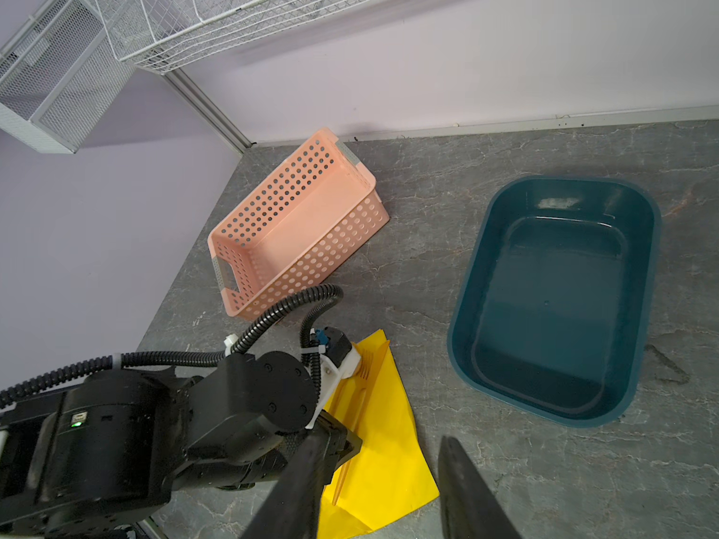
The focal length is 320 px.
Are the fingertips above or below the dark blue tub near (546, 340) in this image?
below
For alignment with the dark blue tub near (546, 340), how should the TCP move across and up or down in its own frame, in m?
right by 0.192 m; down by 0.138 m
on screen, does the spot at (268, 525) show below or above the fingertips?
below
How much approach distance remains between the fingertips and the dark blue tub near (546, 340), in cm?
about 22.6 cm
